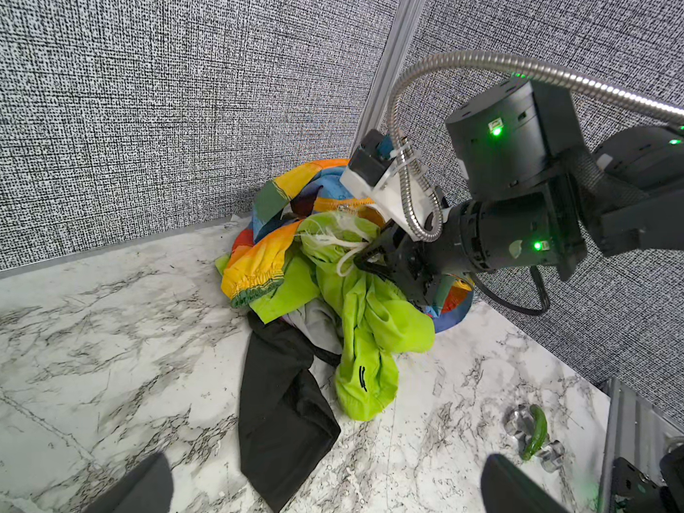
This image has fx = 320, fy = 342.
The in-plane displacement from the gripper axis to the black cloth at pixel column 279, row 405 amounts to 5.0 cm to the left and 20.7 cm down.
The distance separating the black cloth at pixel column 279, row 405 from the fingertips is 31.0 cm.
